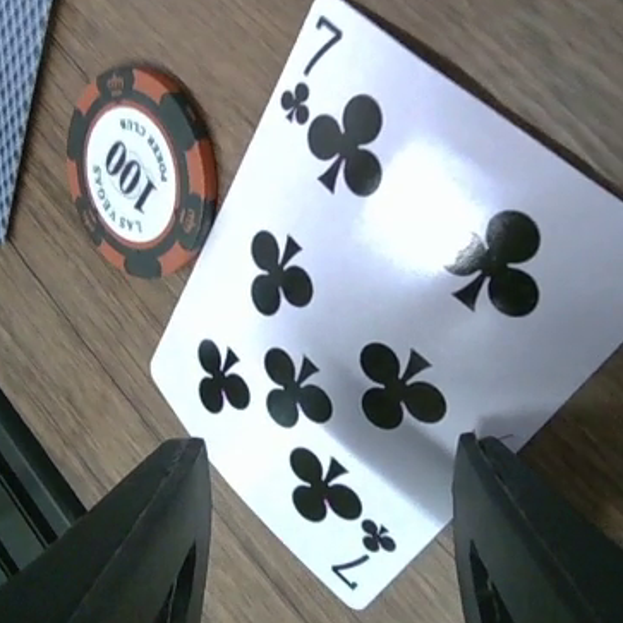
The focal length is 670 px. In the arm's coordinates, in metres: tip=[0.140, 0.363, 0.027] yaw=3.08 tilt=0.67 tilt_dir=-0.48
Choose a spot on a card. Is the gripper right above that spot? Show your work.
Card: pixel (414, 278)
Going straight down, the gripper lands at: (378, 443)
Offset right in the image ≈ 0.006 m
Offset up in the image ≈ 0.028 m
Image right, in the arm's axes = (cos(yaw), sin(yaw)) = (cos(3.08), sin(3.08)) = (-0.998, 0.062)
Image up, in the arm's axes = (-sin(yaw), cos(yaw)) = (-0.062, -0.998)
Move = offset right × image right + offset up × image up = 0.006 × (-0.998, 0.062) + 0.028 × (-0.062, -0.998) = (-0.008, -0.028) m
Target = tip + move = (0.140, 0.363) + (-0.008, -0.028) = (0.132, 0.335) m
Length of the move = √((-0.008)² + (-0.028)²) = 0.029 m
Lined up (within 0.02 m)? 0.029 ≥ 0.02, so no
